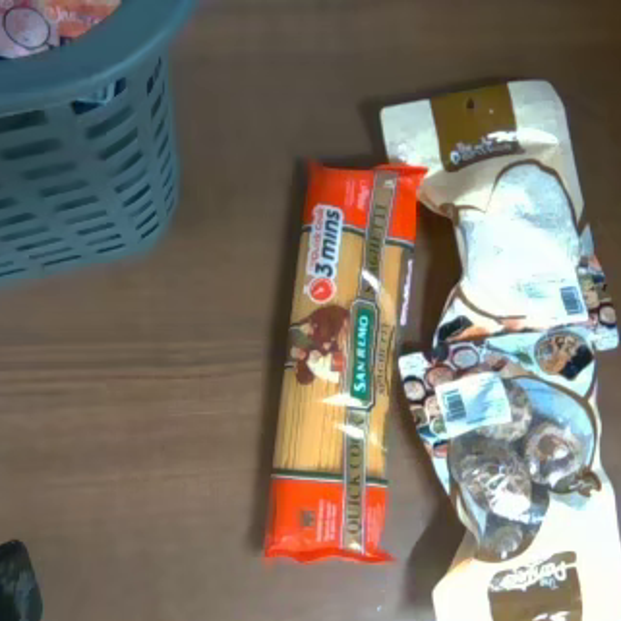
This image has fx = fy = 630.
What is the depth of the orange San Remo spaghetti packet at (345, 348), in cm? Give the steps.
Real span ≈ 28.0 cm
Endpoints: (327, 558), (362, 170)
Apparent span = √((362 − 327)² + (558 − 170)²) = 390 px
Distance = focal length × real span ÷ apparent span = 630 × 28.0 ÷ 390 = 45.2 cm
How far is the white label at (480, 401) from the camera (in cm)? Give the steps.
Real span ≈ 4.8 cm
Endpoints: (441, 412), (505, 395)
Apparent span = √((505 − 441)² + (412 − 395)²) = 66 px
Distance = focal length × real span ÷ apparent span = 630 × 4.8 ÷ 66 = 45.8 cm
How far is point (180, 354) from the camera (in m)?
0.471
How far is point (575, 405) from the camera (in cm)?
47.4
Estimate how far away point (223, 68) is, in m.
0.521
